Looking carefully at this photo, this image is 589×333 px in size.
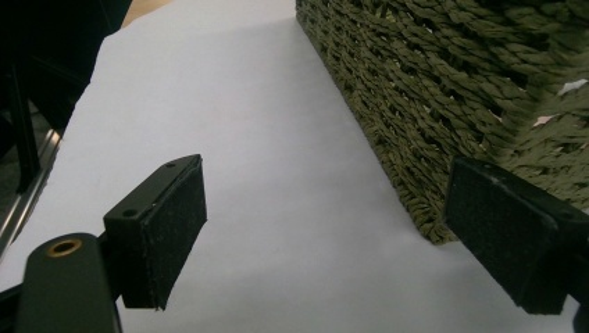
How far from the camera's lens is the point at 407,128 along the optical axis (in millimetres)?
147

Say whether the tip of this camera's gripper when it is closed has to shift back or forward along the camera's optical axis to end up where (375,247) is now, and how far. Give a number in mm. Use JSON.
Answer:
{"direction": "forward", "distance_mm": 35}

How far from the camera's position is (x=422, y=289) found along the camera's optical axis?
0.13 meters

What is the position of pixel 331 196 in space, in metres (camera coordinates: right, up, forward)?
(0.020, -0.017, 0.169)

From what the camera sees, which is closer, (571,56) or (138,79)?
(571,56)

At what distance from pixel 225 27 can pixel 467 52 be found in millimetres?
289

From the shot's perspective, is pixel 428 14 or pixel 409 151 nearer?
pixel 428 14

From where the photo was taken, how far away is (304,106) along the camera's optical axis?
226 mm

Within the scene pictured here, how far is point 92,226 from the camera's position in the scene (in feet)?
0.53

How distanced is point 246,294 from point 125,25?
1.162ft

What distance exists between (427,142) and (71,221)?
0.19 m

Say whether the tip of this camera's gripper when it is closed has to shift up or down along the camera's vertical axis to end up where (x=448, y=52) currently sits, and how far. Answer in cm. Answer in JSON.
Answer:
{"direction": "up", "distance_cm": 4.5}

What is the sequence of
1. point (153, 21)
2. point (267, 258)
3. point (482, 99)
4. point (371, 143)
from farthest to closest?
point (153, 21), point (371, 143), point (267, 258), point (482, 99)

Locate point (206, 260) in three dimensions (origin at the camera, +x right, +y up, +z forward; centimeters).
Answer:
(-4.3, -4.5, 14.6)

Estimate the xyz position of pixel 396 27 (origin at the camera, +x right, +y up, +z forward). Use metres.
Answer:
(0.048, 0.066, 0.140)

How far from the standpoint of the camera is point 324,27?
24.7 centimetres

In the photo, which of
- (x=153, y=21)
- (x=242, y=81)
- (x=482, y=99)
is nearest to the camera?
(x=482, y=99)

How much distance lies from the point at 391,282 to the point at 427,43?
0.10 meters

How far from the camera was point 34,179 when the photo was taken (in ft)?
3.34

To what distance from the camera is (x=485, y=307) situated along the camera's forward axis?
12.6 centimetres

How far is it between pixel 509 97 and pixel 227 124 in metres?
0.17

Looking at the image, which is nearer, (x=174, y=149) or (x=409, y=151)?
(x=409, y=151)

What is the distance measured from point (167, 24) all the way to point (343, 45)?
0.24m

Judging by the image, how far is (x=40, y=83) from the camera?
971mm

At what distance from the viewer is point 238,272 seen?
14.1 cm

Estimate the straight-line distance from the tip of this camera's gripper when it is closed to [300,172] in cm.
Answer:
7.0

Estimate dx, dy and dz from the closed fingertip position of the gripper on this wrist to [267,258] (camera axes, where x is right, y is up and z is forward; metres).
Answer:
(-0.023, -0.042, 0.034)
